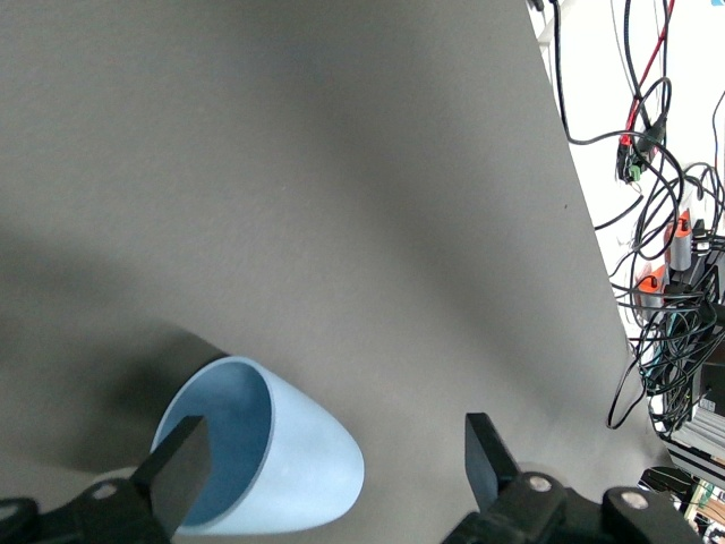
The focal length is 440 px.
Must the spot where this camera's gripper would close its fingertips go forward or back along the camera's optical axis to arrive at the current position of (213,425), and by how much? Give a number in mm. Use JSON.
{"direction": "forward", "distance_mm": 67}

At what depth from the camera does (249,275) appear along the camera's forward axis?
23.9 cm

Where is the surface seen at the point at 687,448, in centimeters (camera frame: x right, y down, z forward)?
(83.0, 44.3, 112.4)

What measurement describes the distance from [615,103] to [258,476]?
0.514m

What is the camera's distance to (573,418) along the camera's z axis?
2.123 feet

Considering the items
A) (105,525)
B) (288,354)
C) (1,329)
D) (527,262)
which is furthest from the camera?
(527,262)

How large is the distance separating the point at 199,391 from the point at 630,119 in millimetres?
545

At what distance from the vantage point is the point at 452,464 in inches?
17.40

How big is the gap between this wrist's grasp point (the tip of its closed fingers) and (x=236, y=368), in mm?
83

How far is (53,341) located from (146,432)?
0.222 ft

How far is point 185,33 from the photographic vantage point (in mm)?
188

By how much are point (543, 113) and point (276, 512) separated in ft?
1.208

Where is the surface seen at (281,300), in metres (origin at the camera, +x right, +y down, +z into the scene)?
(-0.049, 0.014, 0.256)

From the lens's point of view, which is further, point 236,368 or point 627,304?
point 627,304

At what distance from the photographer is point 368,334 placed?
12.30 inches

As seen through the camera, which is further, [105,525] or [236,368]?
[236,368]

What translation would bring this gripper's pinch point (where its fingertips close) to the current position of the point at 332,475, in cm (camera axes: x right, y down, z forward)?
(-0.7, 3.8, 5.7)

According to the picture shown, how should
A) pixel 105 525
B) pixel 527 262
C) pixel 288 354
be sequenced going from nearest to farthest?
pixel 105 525, pixel 288 354, pixel 527 262

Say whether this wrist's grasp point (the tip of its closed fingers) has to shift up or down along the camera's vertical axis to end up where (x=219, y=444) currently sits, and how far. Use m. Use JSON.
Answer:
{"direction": "down", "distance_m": 0.026}

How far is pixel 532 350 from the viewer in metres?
0.495

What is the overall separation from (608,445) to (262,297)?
832 mm

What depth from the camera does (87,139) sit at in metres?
0.176

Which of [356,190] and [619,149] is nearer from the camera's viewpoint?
[356,190]

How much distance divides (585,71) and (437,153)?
221 mm

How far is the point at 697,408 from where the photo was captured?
43.08 inches

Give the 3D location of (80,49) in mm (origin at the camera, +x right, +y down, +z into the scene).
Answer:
(-109, -87, 167)

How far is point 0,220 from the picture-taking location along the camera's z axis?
0.541 feet
